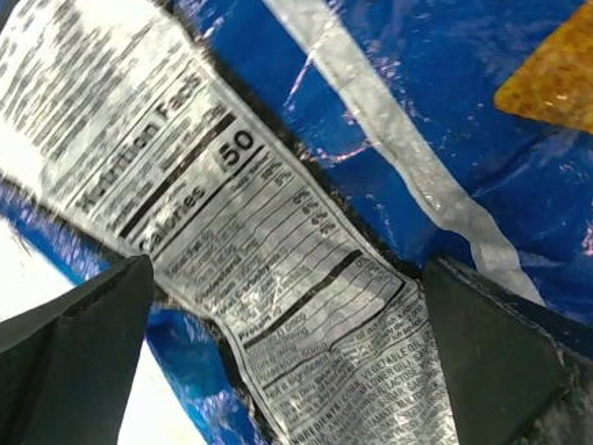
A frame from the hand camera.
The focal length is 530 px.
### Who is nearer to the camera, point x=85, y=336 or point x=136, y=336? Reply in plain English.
Point x=85, y=336.

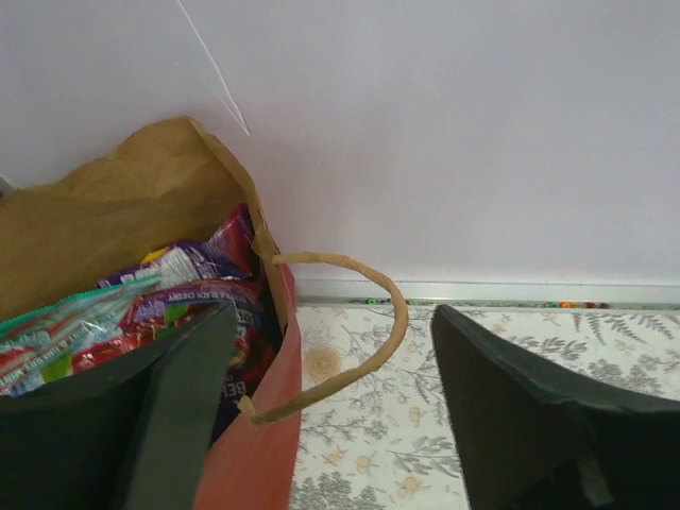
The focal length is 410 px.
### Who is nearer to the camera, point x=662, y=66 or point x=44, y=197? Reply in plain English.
Point x=662, y=66.

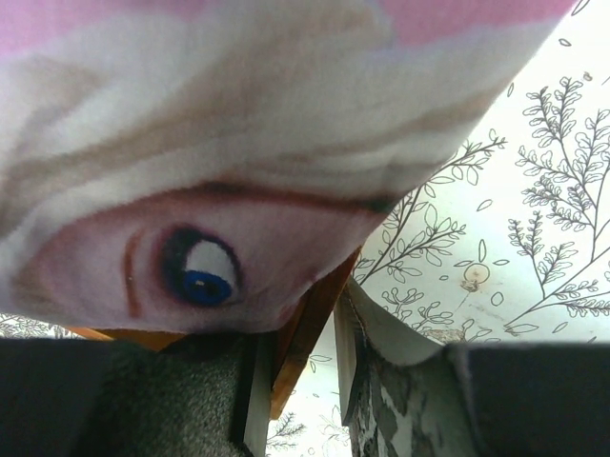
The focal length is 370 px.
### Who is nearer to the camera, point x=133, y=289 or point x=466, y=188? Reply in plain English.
Point x=133, y=289.

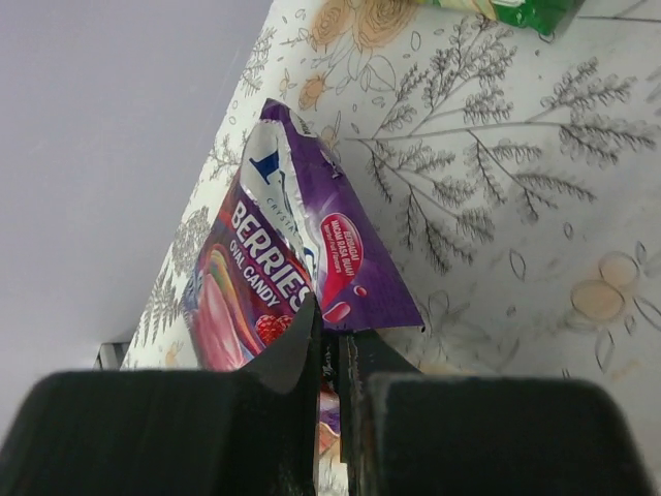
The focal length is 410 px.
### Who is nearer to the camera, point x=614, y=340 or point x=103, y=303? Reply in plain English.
Point x=614, y=340.

